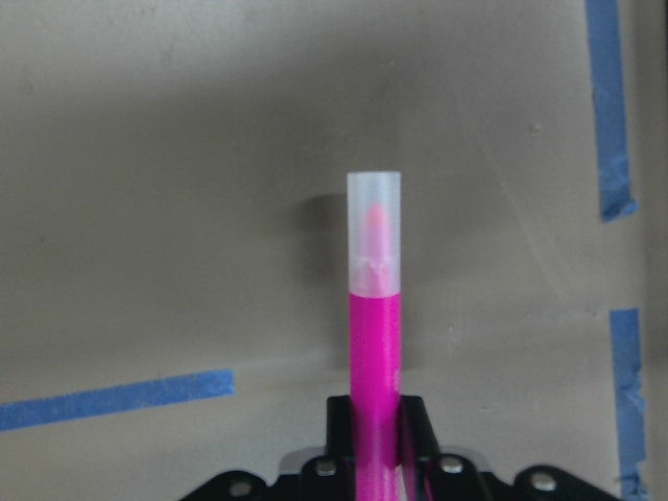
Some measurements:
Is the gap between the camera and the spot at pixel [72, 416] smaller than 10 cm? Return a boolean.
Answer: False
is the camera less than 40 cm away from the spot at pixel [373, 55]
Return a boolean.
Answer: True
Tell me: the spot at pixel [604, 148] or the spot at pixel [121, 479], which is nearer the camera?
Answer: For the spot at pixel [604, 148] versus the spot at pixel [121, 479], closer to the camera is the spot at pixel [604, 148].
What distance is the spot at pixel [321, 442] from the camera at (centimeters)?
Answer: The spot at pixel [321, 442] is at a depth of 17.3 cm.
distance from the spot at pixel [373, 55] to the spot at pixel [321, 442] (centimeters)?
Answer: As the crow flies, the spot at pixel [373, 55] to the spot at pixel [321, 442] is 13.2 cm.
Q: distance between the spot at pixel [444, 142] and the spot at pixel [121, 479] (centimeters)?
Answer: A string stretched from the spot at pixel [444, 142] to the spot at pixel [121, 479] would measure 16.6 cm.
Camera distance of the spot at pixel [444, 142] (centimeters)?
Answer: The camera is separated from the spot at pixel [444, 142] by 15.4 cm.
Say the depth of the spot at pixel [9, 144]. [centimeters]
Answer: Looking through the camera, the spot at pixel [9, 144] is about 15.6 cm away.
